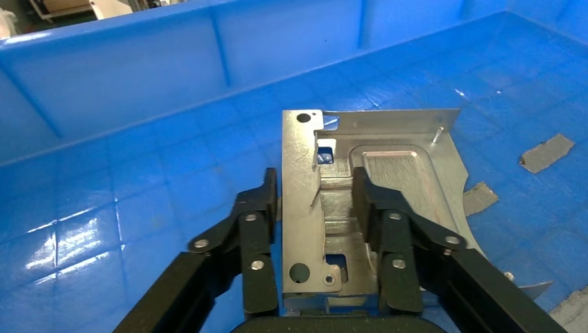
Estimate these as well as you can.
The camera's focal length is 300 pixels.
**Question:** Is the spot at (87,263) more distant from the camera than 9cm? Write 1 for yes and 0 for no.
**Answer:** 1

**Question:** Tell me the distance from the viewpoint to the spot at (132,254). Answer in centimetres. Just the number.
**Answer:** 21

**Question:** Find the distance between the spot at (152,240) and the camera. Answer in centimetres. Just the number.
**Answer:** 22

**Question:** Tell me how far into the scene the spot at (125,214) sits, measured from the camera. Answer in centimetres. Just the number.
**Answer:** 23

